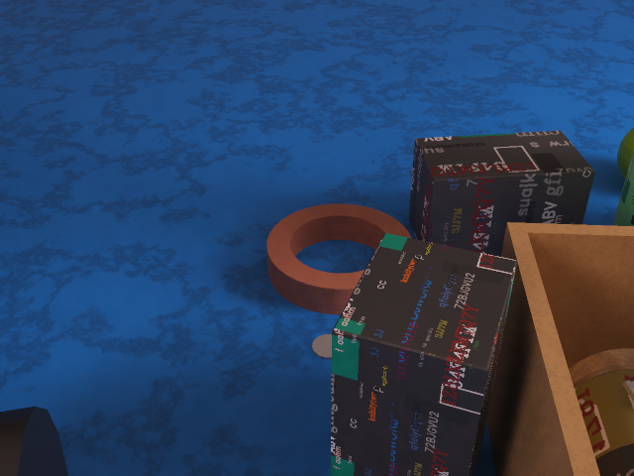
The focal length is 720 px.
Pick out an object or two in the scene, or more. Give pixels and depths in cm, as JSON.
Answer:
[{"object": "box", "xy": [494, 186], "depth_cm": 53.3}]

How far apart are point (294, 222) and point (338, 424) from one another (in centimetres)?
25.4

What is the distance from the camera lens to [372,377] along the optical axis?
0.318 metres

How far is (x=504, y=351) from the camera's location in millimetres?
397

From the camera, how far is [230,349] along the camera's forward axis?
492 millimetres

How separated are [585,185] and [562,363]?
0.859ft

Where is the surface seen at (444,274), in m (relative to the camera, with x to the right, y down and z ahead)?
(0.060, 0.017, 0.342)

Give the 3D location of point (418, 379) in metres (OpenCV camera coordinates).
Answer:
(0.043, 0.060, 0.309)

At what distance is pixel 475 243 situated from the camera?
0.561 meters

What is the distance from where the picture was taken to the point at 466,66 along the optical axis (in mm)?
899

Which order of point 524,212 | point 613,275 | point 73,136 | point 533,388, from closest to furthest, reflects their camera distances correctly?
point 533,388 → point 613,275 → point 524,212 → point 73,136

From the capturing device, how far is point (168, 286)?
0.549 m

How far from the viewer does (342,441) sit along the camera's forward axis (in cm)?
35.0

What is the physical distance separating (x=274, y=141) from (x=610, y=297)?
0.410 meters

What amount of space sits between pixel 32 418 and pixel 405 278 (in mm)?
173

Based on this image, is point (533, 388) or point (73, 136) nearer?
point (533, 388)

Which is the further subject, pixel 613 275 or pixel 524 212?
pixel 524 212

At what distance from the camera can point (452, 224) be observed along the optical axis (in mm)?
549
